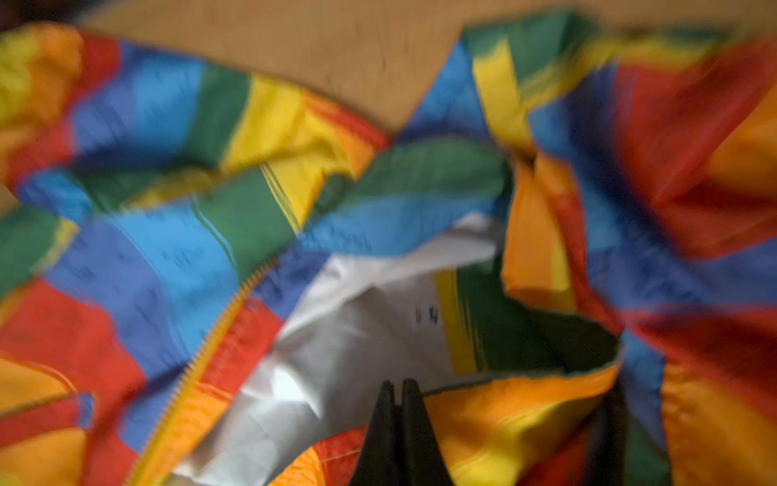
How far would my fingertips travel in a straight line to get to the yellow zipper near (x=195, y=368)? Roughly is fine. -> around 6in
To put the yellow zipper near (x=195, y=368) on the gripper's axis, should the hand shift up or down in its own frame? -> down
